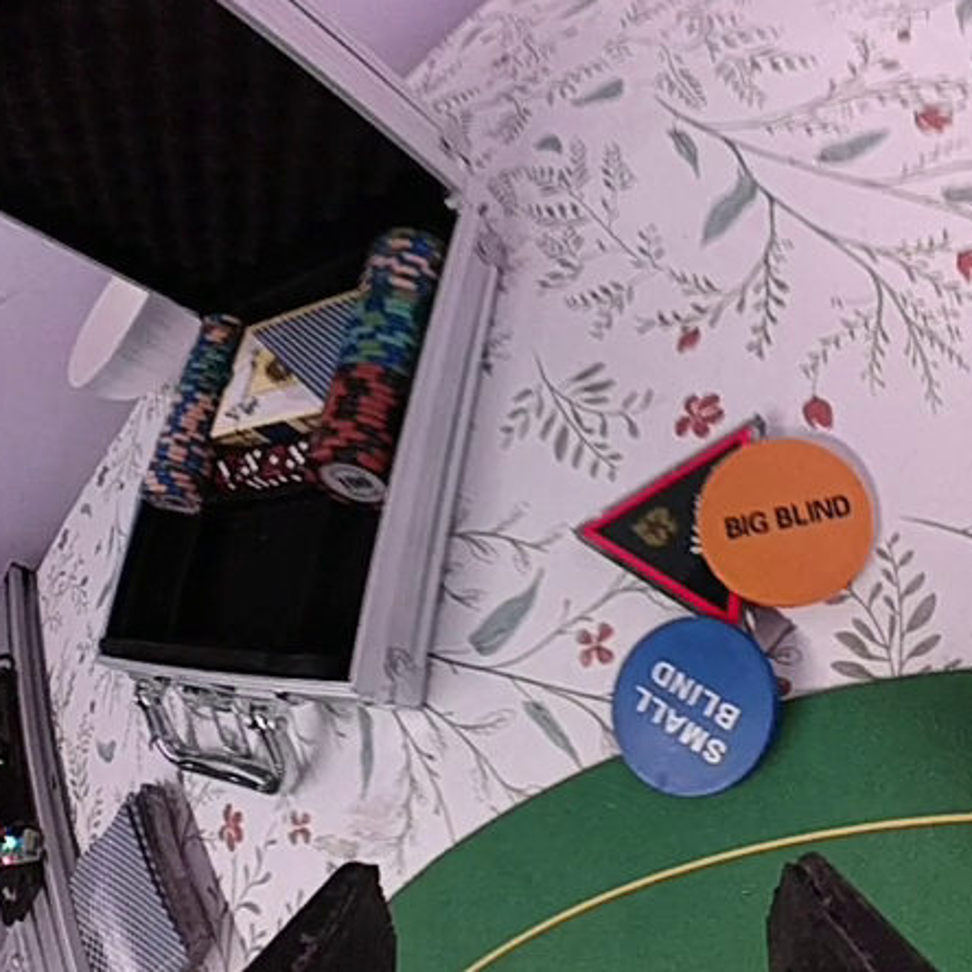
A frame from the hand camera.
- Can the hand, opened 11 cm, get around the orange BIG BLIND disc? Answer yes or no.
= Yes
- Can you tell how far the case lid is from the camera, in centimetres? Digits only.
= 25.7
